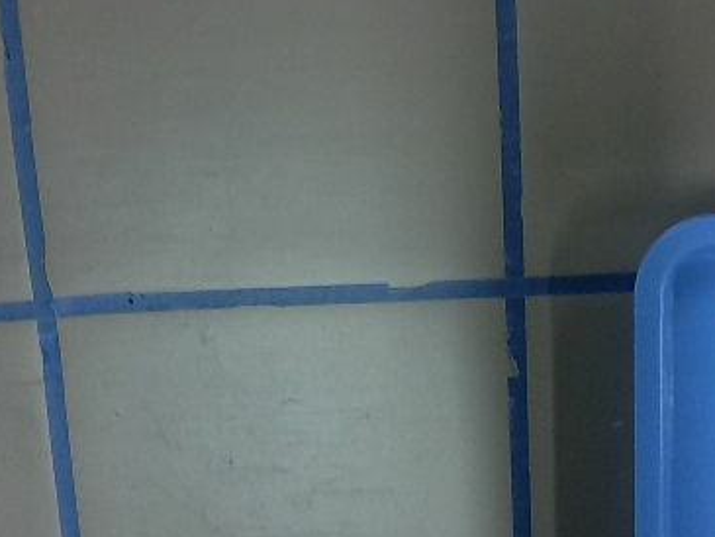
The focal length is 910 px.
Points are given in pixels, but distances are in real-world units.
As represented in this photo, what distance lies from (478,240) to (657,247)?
0.089 meters

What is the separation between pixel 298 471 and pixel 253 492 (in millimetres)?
26

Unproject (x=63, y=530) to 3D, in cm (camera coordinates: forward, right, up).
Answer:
(49.2, -15.3, -13.7)

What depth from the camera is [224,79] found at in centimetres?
44.1

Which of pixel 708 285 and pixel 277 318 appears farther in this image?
pixel 277 318

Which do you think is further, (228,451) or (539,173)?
(228,451)

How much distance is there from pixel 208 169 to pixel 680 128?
9.04 inches

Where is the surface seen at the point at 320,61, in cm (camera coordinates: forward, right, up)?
(43.5, -1.8, 9.9)

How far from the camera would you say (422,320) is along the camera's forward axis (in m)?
0.453

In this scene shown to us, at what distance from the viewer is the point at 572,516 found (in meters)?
0.463

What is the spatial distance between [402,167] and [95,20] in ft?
0.530

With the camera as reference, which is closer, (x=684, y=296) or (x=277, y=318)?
(x=684, y=296)

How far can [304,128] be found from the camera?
442 millimetres

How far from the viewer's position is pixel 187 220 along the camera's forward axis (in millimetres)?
455

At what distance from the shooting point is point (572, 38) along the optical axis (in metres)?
0.422

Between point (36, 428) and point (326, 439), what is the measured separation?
14.9cm

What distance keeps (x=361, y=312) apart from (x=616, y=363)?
13.1cm

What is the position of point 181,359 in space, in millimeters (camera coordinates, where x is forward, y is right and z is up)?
(468, -89, -46)

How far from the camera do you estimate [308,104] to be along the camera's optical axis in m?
0.439

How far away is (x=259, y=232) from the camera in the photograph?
0.453 m

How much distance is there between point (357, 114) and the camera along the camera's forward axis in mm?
438
